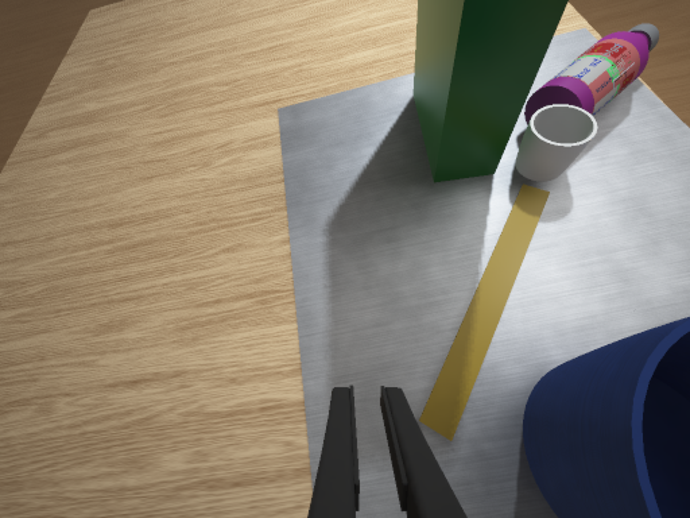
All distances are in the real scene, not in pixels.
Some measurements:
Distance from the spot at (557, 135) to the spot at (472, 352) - 22 centimetres
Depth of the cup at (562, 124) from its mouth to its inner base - 4 centimetres
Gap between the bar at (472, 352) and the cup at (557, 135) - 1 centimetre
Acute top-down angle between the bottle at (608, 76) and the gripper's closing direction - 40 deg
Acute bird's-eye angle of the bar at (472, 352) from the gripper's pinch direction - 60 deg
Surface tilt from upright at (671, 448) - 90 deg
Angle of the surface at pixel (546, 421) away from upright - 4 deg
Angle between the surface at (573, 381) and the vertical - 3 deg
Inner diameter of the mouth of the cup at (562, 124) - 4 centimetres
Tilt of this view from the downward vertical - 27 deg
